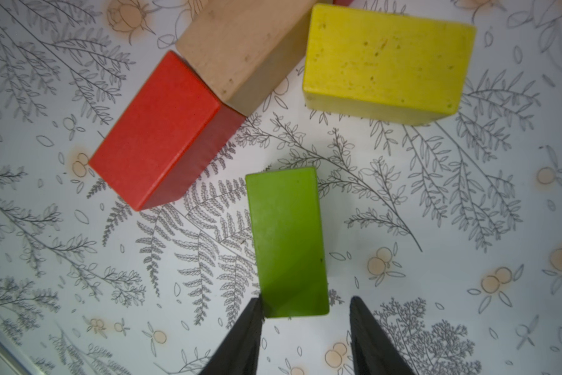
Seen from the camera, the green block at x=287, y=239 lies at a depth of 3.5 in.
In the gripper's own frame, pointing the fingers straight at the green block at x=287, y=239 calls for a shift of 0.3 in to the left and 1.2 in up.
